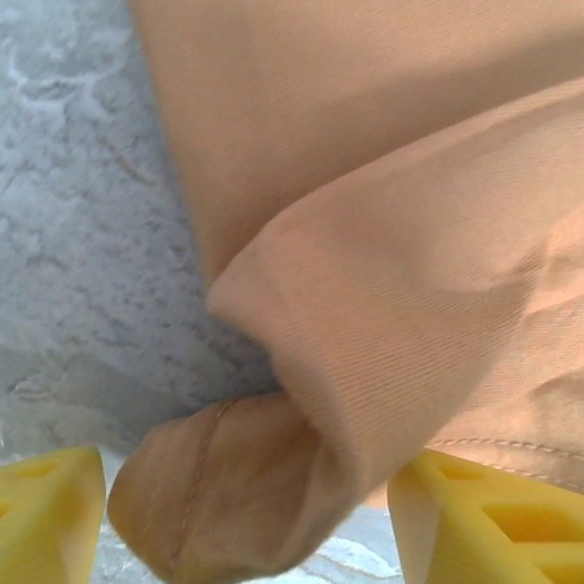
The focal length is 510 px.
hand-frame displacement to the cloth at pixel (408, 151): Right: 1 in, up: 2 in and forward: 1 in.
